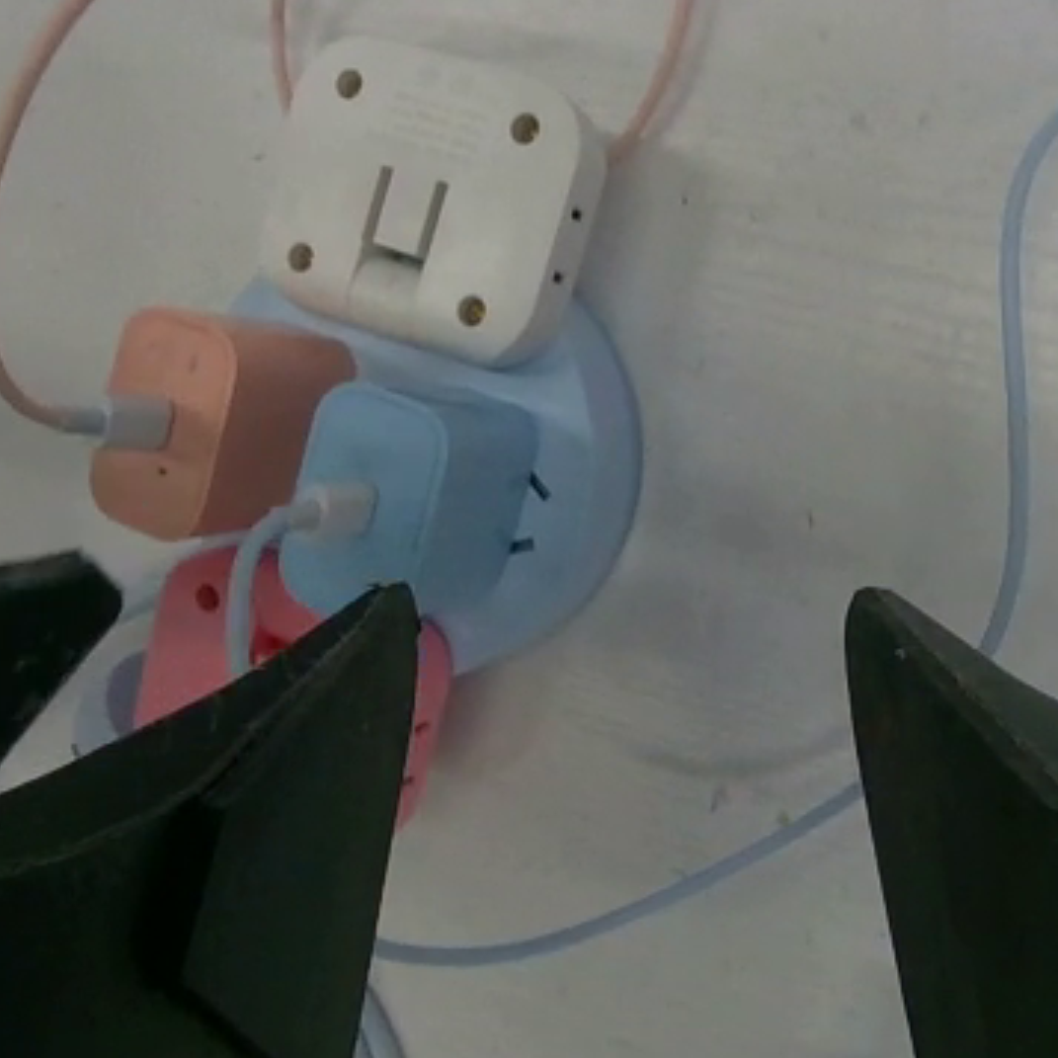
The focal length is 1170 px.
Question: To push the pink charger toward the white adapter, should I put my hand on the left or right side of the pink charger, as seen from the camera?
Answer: left

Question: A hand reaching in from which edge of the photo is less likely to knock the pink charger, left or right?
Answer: right

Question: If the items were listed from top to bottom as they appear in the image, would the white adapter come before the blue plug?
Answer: yes

